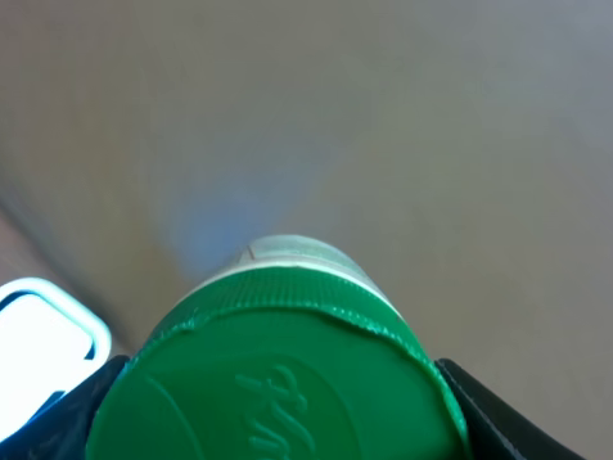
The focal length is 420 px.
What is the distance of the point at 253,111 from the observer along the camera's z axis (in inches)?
10.26

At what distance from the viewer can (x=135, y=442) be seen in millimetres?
67

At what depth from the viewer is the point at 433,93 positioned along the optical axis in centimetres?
21.4

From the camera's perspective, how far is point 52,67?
12.74 inches

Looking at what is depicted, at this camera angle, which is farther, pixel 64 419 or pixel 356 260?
pixel 356 260

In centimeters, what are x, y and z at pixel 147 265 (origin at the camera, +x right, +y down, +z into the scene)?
(-13.8, 3.0, 35.5)

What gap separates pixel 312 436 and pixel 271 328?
19mm

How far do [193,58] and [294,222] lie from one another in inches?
4.93

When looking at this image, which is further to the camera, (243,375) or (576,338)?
(576,338)

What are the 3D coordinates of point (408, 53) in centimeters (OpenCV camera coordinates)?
(5.1, -9.0, 21.3)

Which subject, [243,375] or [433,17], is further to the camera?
[433,17]

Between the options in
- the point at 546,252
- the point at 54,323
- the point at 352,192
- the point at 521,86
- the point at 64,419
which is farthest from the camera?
the point at 54,323

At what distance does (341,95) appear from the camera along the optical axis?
0.768 ft

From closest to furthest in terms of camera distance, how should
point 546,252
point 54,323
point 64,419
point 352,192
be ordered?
1. point 64,419
2. point 546,252
3. point 352,192
4. point 54,323

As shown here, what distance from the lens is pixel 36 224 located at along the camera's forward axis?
0.40 metres

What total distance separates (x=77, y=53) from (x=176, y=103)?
0.10m

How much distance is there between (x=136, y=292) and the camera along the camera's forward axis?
0.37 meters

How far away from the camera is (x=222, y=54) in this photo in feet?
0.84

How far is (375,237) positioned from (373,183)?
3.4 cm

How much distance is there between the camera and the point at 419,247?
0.25m

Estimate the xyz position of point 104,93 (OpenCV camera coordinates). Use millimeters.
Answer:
(-153, -104, 309)

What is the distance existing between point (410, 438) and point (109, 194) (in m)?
0.34

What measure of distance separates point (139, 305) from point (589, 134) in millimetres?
357
